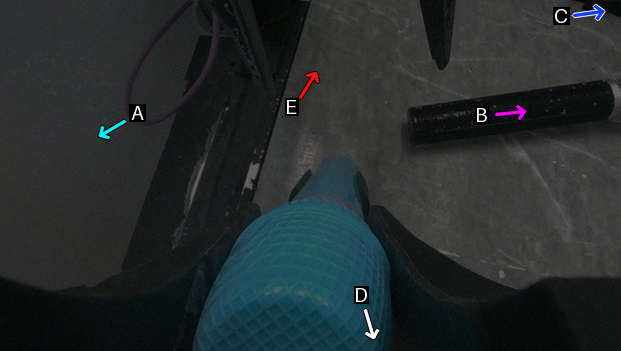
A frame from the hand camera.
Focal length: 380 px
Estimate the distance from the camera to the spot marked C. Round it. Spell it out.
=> Thirty-nine centimetres.
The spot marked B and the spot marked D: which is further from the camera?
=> The spot marked B.
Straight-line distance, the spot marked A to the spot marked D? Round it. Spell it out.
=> Forty-seven centimetres.
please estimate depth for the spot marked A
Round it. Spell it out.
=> Forty-six centimetres.
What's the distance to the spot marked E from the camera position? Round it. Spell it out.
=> Forty-four centimetres.
